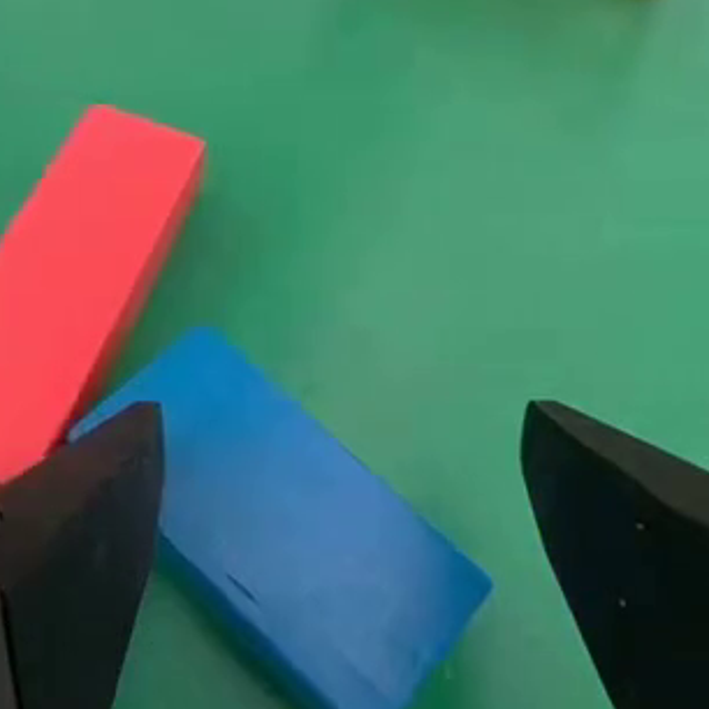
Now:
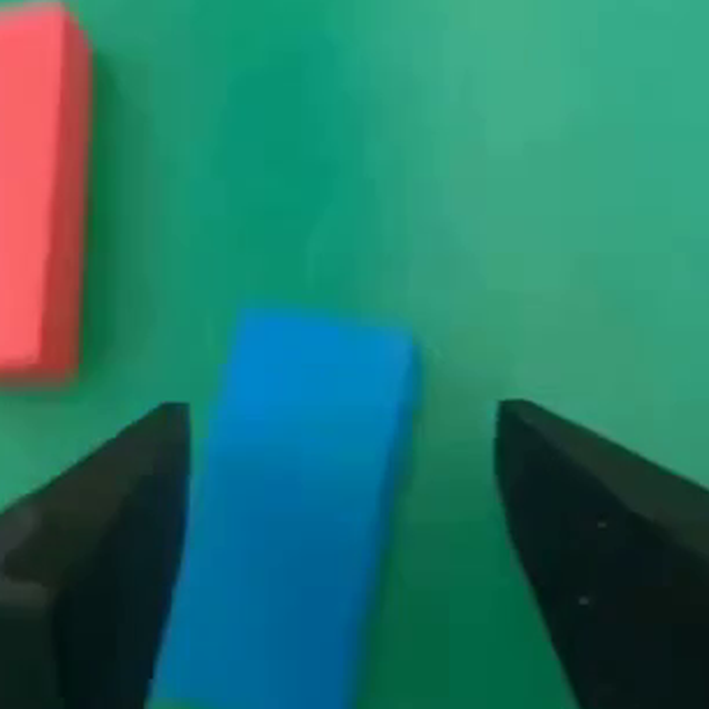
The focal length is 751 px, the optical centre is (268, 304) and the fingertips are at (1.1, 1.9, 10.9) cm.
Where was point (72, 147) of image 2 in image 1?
[152, 267]
